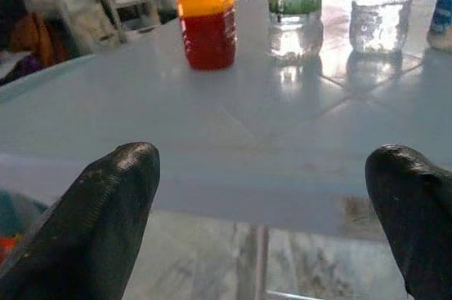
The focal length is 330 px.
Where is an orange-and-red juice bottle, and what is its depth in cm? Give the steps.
Location: (203, 5)
Opposite edges: (178, 10), (234, 2)
Apparent size = √((234 − 178)² + (10 − 2)²) = 57 px
True size ≈ 6.1 cm
Depth = focal length × true size ÷ apparent size = 330 × 6.1 ÷ 57 = 35.3 cm
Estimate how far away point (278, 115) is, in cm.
26.9
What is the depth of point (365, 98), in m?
0.285
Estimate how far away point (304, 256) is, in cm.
89.8
